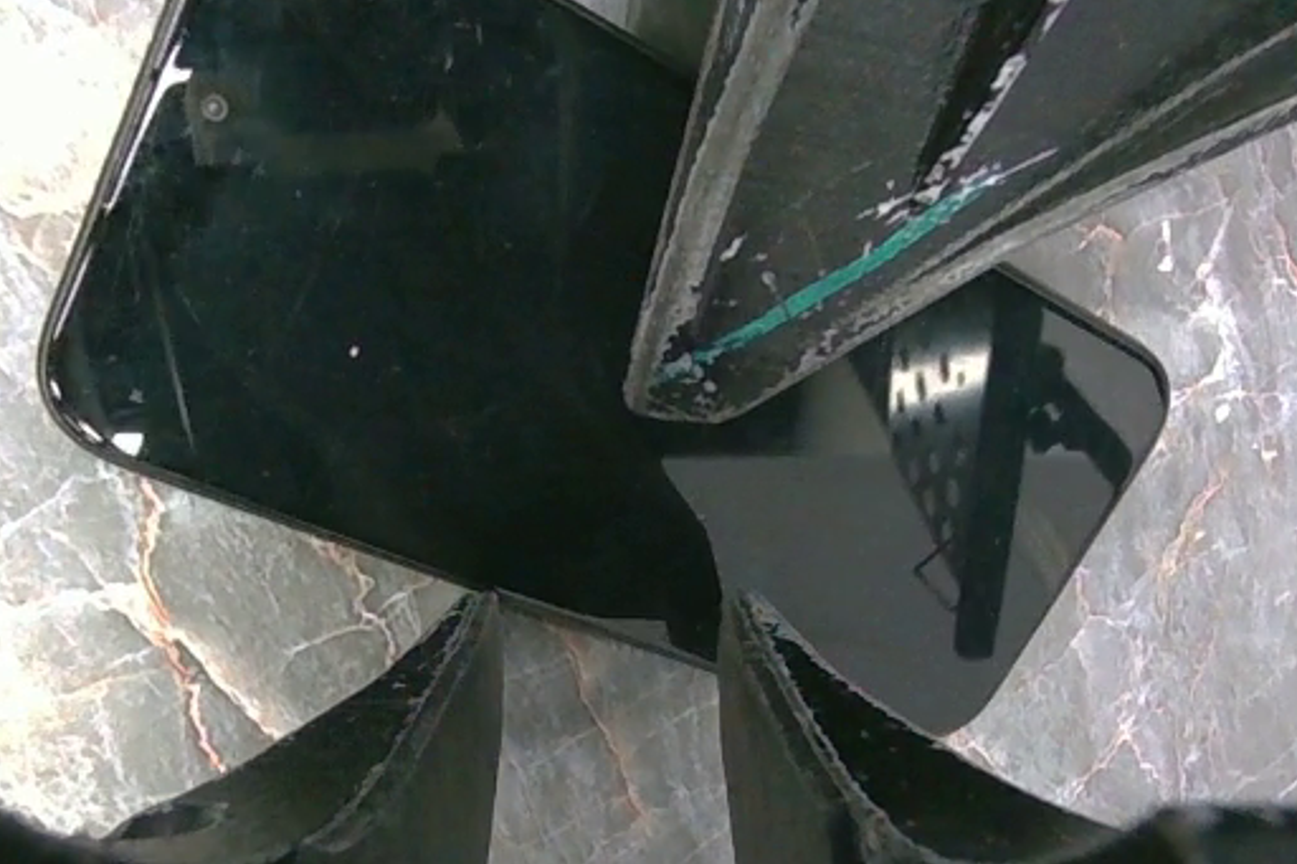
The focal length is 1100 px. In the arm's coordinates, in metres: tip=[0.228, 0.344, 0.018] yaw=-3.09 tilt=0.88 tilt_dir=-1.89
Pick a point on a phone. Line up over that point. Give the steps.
Phone: pixel (338, 333)
Where the gripper would land: (592, 603)
Gap right in the image ≈ -0.035 m
Gap up in the image ≈ 0.037 m
Image right, in the arm's axes = (cos(yaw), sin(yaw)) = (cos(-3.09), sin(-3.09)) = (-0.999, -0.052)
Image up, in the arm's axes = (-sin(yaw), cos(yaw)) = (0.052, -0.999)
Move = gap right × image right + gap up × image up = -0.035 × (-0.999, -0.052) + 0.037 × (0.052, -0.999) = (0.037, -0.035) m
Target = tip + move = (0.228, 0.344) + (0.037, -0.035) = (0.265, 0.309) m
Distance to move = √(0.037² + (-0.035)²) = 0.051 m
Already lined up (within 0.02 m)? 0.051 ≥ 0.02, so no
